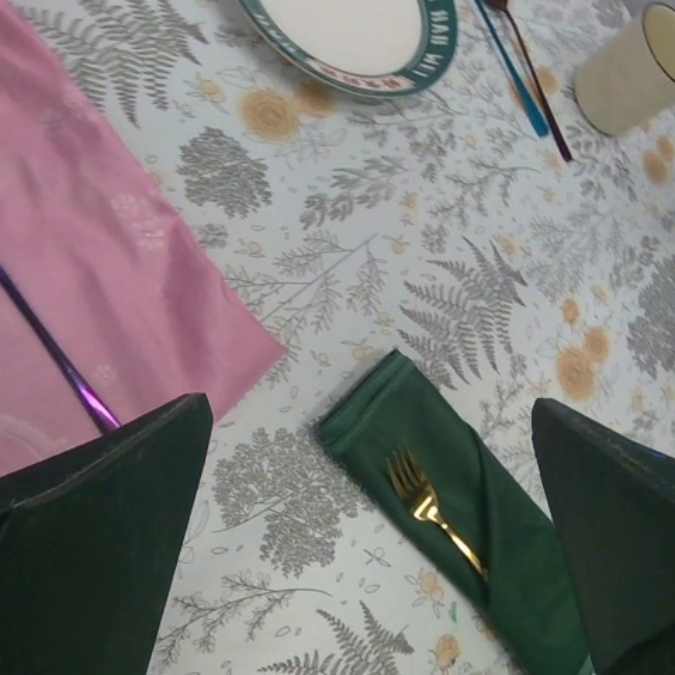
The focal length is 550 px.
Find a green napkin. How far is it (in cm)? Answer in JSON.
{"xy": [395, 408], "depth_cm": 35.1}
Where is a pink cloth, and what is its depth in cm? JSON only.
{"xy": [118, 277], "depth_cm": 30.2}
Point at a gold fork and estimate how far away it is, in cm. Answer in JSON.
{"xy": [415, 488], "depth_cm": 35.0}
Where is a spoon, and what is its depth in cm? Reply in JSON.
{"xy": [543, 99], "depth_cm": 51.7}
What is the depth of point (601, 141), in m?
0.551
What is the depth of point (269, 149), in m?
0.374
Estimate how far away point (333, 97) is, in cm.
40.9
